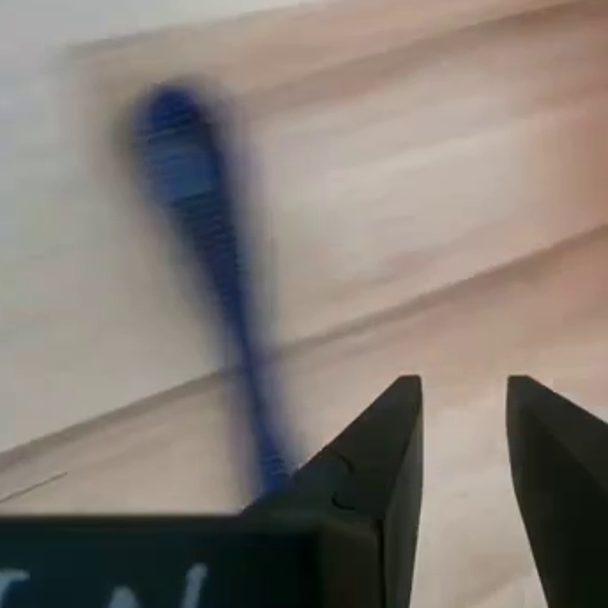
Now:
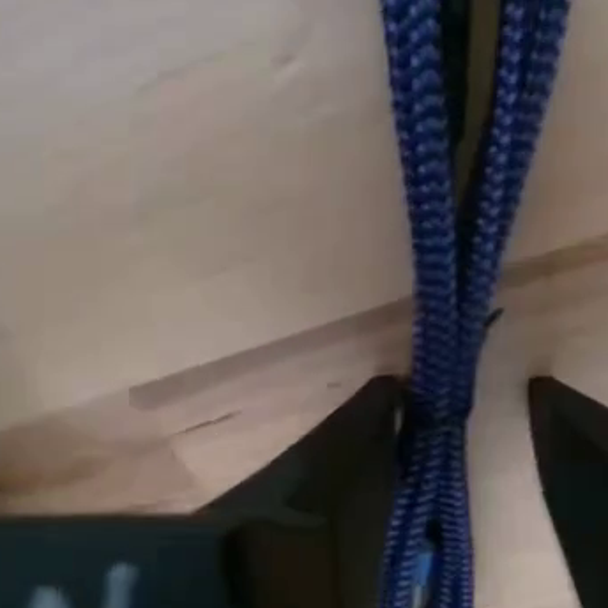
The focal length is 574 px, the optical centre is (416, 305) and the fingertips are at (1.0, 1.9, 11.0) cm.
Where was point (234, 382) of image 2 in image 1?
[62, 450]
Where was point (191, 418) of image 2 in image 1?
[17, 484]
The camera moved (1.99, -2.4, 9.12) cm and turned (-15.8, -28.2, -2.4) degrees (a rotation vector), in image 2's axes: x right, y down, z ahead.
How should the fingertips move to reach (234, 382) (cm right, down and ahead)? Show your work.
Match in image 1: (62, 450)
Lens distortion: small
Without the rotation = (62, 450) rotated by (15.8, 28.2, 2.4) degrees = (385, 270)
Disparity in x = 385 - 234 = 151 px
Pixels from centre = 385 - 416 = -31 px
Depth = (focal length * move right - pixels from centre * move ahead) / disparity = (574 * 1.99 - (-31) * 9.12) / 151 = (1142.26 - (-282.72)) / 151 = 1424.98 / 151 = 9.4 cm
Right of the camera = (x - centre x) * depth / focal length = (234 - 416) * 9.4 / 574 = -3.0 cm
Down from the camera = (y - centre y) * depth / focal length = (382 - 305) * 9.4 / 574 = 1.3 cm
From the fingertips = (right, down, depth) - fingertips = (-3.0, 1.3, 9.4) - (1.0, 1.9, 11.0) = (-4.0, -0.6, -1.6) cm
Between the fingers? maybe
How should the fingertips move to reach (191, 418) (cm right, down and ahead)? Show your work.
Match in image 1: (17, 484)
Lens distortion: small
Without the rotation = (17, 484) rotated by (15.8, 28.2, 2.4) degrees = (355, 294)
Disparity in x = 355 - 191 = 164 px
Pixels from centre = 355 - 416 = -61 px
Depth = (focal length * move right - pixels from centre * move ahead) / disparity = (574 * 1.99 - (-61) * 9.12) / 164 = (1142.26 - (-556.32)) / 164 = 1698.58 / 164 = 10.4 cm
Right of the camera = (x - centre x) * depth / focal length = (191 - 416) * 10.4 / 574 = -4.1 cm
Down from the camera = (y - centre y) * depth / focal length = (418 - 305) * 10.4 / 574 = 2.0 cm
From the fingertips = (right, down, depth) - fingertips = (-4.1, 2.0, 10.4) - (1.0, 1.9, 11.0) = (-5.1, 0.1, -0.6) cm
Between the fingers? no
